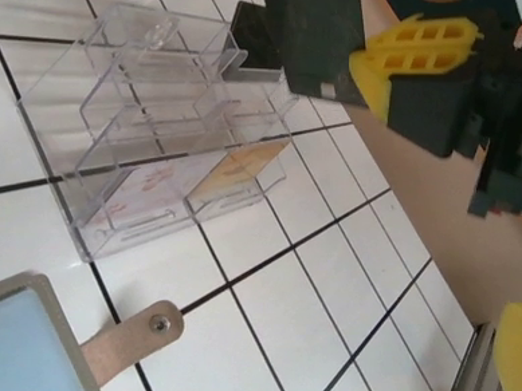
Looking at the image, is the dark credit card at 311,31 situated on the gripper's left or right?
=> With the gripper as reference, the dark credit card at 311,31 sits to the right.
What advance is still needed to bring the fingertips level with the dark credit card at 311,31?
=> Depth-wise, along the approach, the dark credit card at 311,31 lies in front of the fingers by 8.7 inches.
